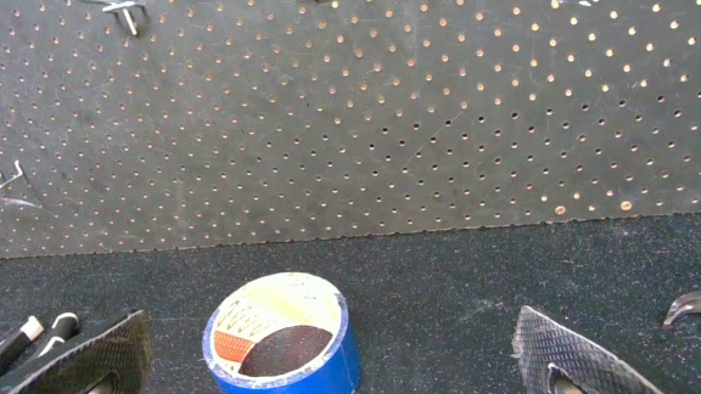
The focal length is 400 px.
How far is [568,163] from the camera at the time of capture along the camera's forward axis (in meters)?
0.331

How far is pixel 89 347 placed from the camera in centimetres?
7.4

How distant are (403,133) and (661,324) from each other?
0.215 m

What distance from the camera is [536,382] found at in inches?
3.60

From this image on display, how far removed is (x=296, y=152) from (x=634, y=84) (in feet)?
0.867

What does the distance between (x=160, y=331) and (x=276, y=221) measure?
138mm

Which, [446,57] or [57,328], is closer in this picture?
[446,57]

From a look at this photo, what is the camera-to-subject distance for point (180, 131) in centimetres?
35.3

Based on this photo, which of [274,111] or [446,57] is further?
[274,111]

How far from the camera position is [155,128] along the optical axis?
35.5 cm

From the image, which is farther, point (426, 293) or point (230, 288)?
point (230, 288)

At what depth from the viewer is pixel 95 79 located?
340mm

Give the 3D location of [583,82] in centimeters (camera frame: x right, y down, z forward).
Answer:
(17.2, -8.5, 30.0)

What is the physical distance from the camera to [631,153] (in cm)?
32.2

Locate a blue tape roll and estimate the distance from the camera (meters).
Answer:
[280,339], 0.290 meters

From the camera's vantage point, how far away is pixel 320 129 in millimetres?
339

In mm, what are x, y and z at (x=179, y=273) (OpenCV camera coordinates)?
(-167, 74, 380)

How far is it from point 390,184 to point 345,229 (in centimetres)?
6.4
